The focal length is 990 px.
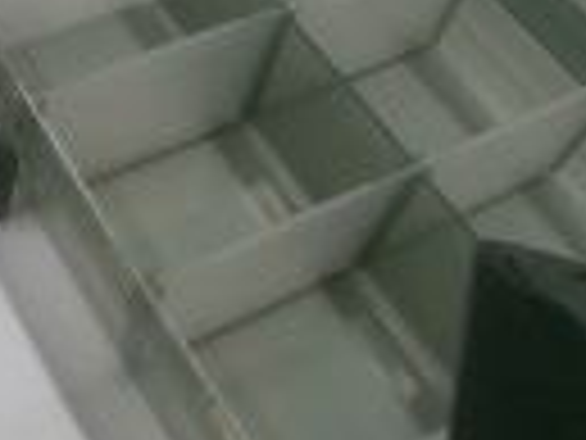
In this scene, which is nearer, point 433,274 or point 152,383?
point 152,383

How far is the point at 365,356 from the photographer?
22.8 cm

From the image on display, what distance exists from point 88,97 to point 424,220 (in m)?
0.074

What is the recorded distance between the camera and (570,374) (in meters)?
0.085

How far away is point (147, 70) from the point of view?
209 mm

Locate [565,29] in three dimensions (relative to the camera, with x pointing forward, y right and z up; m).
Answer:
(0.252, 0.061, 0.045)

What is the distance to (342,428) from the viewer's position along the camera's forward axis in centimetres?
21.8

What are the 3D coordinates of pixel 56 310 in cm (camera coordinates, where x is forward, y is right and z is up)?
(21.3, -5.2, -2.0)

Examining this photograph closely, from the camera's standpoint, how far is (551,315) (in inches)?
3.45

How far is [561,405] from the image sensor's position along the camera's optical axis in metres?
0.086

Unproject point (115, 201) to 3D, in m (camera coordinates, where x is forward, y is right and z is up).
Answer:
(0.232, -0.042, 0.004)

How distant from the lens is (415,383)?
0.228 m

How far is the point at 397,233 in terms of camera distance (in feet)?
0.729

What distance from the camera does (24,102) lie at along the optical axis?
0.627ft

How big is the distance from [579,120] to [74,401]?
0.130m

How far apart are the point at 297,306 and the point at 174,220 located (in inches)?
1.37

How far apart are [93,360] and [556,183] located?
0.128 meters

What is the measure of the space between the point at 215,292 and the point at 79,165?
50 mm
